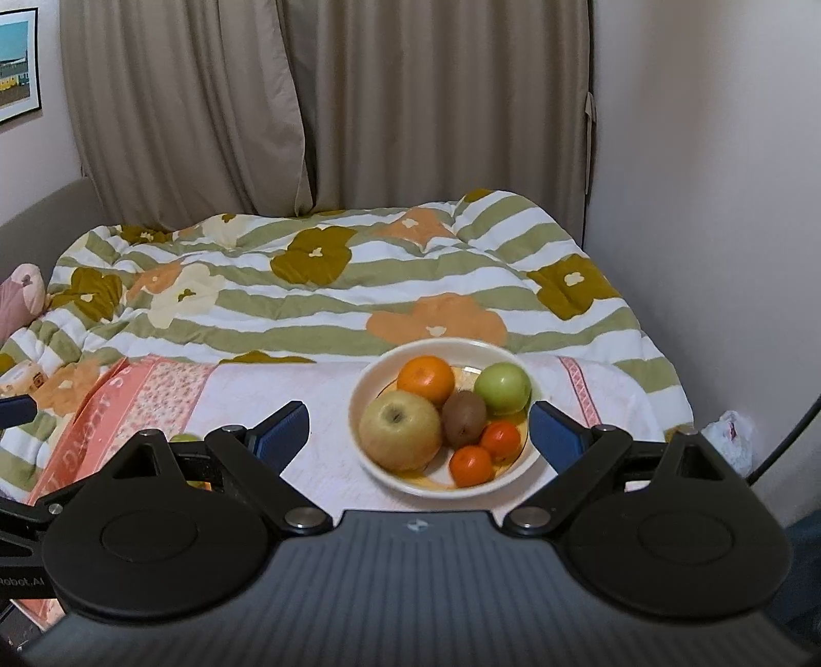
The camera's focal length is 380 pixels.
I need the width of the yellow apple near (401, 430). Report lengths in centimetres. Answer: Best guess: 7.3 centimeters.
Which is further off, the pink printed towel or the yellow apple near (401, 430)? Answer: The pink printed towel.
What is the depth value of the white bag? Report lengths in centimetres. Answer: Depth: 56.1 centimeters.
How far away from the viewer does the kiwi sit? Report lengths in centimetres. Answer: Close to 31.6 centimeters.
